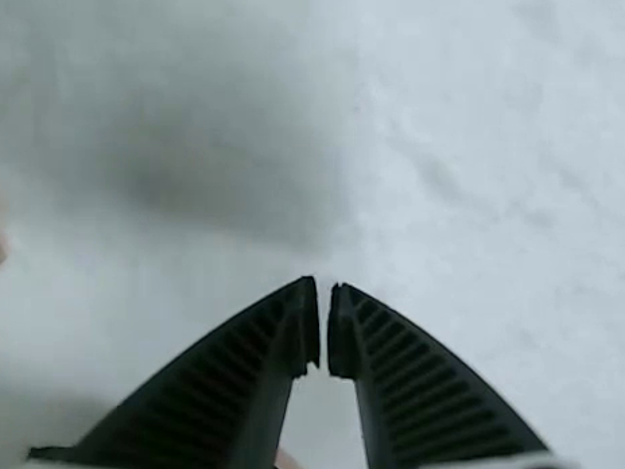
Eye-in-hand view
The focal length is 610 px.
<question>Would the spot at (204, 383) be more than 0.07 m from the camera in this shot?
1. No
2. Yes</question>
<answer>2. Yes</answer>
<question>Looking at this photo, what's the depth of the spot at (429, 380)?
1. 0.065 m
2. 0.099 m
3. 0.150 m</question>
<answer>2. 0.099 m</answer>
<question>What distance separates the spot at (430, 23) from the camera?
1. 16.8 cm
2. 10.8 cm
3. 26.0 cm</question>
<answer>2. 10.8 cm</answer>
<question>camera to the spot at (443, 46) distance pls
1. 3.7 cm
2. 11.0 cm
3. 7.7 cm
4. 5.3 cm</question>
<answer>2. 11.0 cm</answer>
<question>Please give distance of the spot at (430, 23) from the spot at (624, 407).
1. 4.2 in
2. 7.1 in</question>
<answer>1. 4.2 in</answer>
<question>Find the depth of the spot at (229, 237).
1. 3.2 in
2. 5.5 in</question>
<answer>2. 5.5 in</answer>
